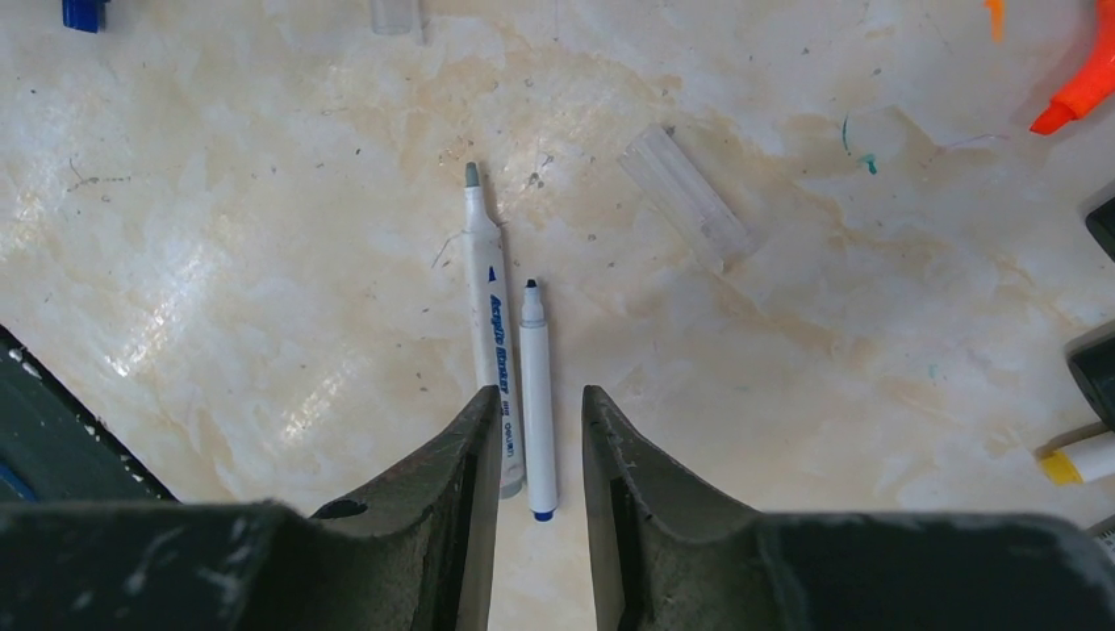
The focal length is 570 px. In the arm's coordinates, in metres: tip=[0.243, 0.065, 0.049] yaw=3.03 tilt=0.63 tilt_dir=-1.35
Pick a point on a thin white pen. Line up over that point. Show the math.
Thin white pen: pixel (531, 322)
Going straight down, the gripper lands at: (572, 351)
Error right in the picture ≈ -0.012 m
Error up in the picture ≈ 0.010 m
Picture right, in the arm's axes = (cos(yaw), sin(yaw)) = (cos(3.03), sin(3.03)) = (-0.994, 0.111)
Picture up, in the arm's axes = (-sin(yaw), cos(yaw)) = (-0.111, -0.994)
Move = error right × picture right + error up × picture up = -0.012 × (-0.994, 0.111) + 0.010 × (-0.111, -0.994) = (0.011, -0.011) m
New position = tip + move = (0.243, 0.065) + (0.011, -0.011) = (0.254, 0.054) m
Distance to move = √(0.011² + (-0.011)²) = 0.016 m
Lined up before moving (within 0.02 m)? 0.016 < 0.02, so yes
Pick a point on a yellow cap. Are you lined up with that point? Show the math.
Yellow cap: pixel (1059, 467)
Going straight down, the gripper lands at: (572, 351)
Error right in the picture ≈ 0.139 m
Error up in the picture ≈ -0.020 m
Picture right, in the arm's axes = (cos(yaw), sin(yaw)) = (cos(3.03), sin(3.03)) = (-0.994, 0.111)
Picture up, in the arm's axes = (-sin(yaw), cos(yaw)) = (-0.111, -0.994)
Move = error right × picture right + error up × picture up = 0.139 × (-0.994, 0.111) + (-0.020) × (-0.111, -0.994) = (-0.136, 0.035) m
New position = tip + move = (0.243, 0.065) + (-0.136, 0.035) = (0.107, 0.100) m
Distance to move = √((-0.136)² + 0.035²) = 0.140 m
Lined up (within 0.02 m)? 0.140 ≥ 0.02, so no
